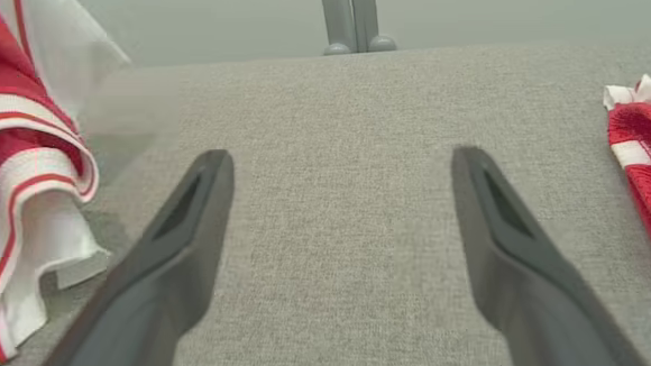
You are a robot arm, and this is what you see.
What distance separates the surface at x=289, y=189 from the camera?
29.9 cm
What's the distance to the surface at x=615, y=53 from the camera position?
37.8 cm
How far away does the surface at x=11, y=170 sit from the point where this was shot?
22.4 cm
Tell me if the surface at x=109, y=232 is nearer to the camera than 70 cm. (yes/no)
yes
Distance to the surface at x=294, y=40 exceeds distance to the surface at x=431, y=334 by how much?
48.9 cm
